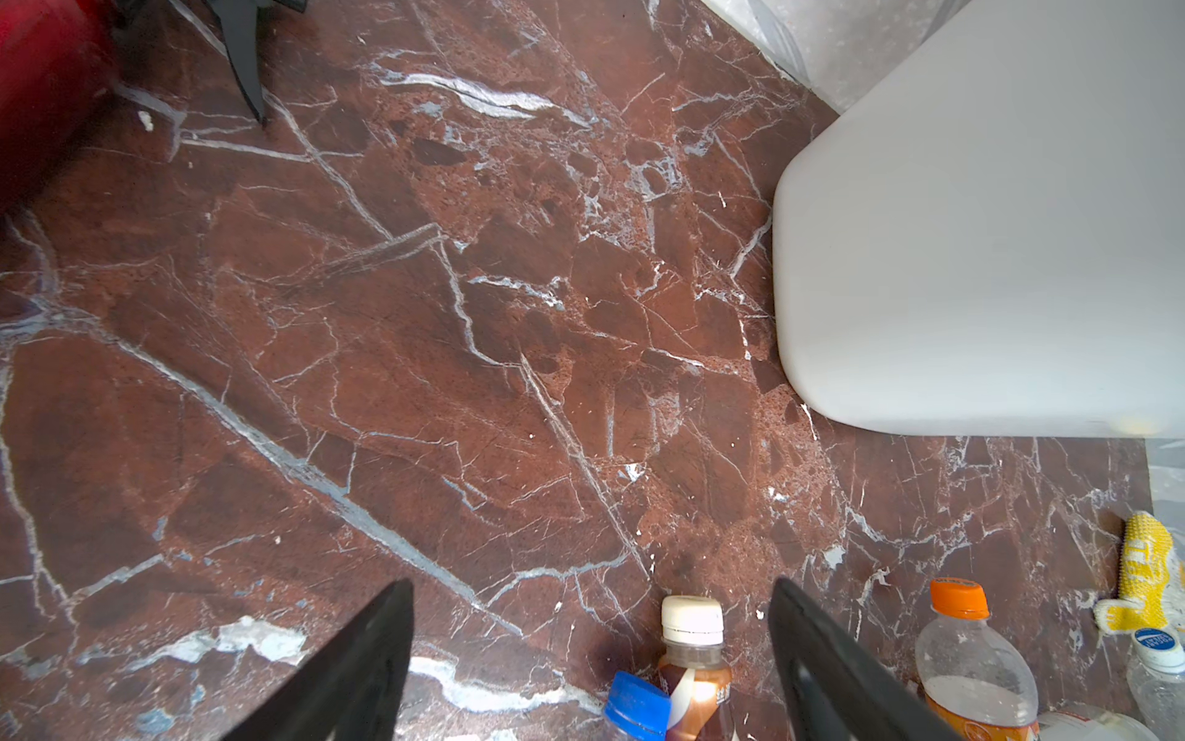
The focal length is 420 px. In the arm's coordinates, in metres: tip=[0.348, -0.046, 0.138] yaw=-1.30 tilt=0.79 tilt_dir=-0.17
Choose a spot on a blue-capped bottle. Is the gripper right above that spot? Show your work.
Blue-capped bottle: at (639, 703)
Where the gripper would land: (484, 536)
Gap right in the image ≈ 0.070 m
Gap up in the image ≈ -0.069 m
Image right, in the arm's axes = (cos(yaw), sin(yaw)) = (cos(-1.30), sin(-1.30)) = (0.267, -0.964)
Image up, in the arm's axes = (-sin(yaw), cos(yaw)) = (0.964, 0.267)
Move = gap right × image right + gap up × image up = 0.070 × (0.267, -0.964) + (-0.069) × (0.964, 0.267) = (-0.048, -0.086) m
Goal = tip + move = (0.348, -0.046) + (-0.048, -0.086) = (0.300, -0.132) m
Distance to move = √((-0.048)² + (-0.086)²) = 0.098 m
Lined up (within 0.02 m)? 0.098 ≥ 0.02, so no
